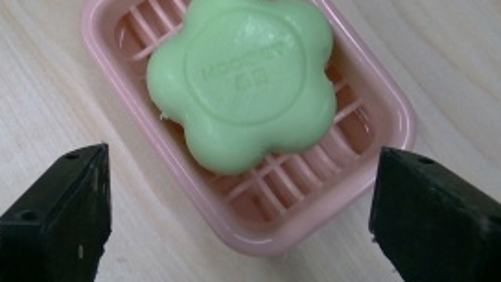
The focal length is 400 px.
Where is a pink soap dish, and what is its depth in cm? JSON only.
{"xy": [264, 207], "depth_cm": 15.0}
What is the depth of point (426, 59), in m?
0.173
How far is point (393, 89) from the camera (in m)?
0.142
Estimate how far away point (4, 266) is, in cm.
6.1
